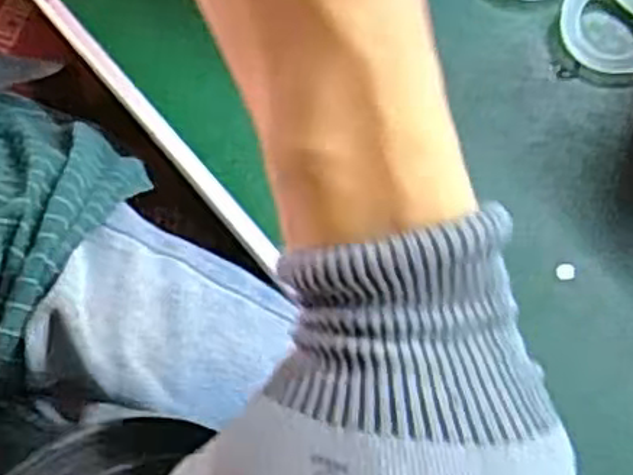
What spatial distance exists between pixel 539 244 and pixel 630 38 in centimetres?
13.1

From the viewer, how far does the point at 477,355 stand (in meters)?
0.234

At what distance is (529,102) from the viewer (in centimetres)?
49.8

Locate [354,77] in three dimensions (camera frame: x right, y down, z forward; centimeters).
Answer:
(0.9, -3.9, 21.9)

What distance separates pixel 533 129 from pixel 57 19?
278 millimetres

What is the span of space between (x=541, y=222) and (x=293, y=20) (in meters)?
0.294

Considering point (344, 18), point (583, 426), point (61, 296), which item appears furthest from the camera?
point (583, 426)

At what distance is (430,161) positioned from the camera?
0.755 feet

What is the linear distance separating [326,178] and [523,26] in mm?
317

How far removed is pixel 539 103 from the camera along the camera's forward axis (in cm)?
49.7

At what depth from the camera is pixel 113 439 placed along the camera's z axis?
0.272 m

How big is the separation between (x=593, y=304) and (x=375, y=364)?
0.272 m

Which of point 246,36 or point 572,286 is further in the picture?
point 572,286

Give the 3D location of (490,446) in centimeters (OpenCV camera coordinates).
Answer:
(4.2, 5.0, 22.2)

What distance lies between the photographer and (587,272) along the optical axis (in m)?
0.474

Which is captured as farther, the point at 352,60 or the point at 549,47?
the point at 549,47

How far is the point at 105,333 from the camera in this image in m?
0.372

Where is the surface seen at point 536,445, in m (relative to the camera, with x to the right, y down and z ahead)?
(0.054, 0.051, 0.230)

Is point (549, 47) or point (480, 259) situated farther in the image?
point (549, 47)

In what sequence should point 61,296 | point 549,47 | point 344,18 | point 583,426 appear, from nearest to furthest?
point 344,18 → point 61,296 → point 583,426 → point 549,47

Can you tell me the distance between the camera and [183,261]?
0.410 m

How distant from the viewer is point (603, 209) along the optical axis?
48.3 centimetres

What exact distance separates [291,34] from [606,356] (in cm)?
30.6
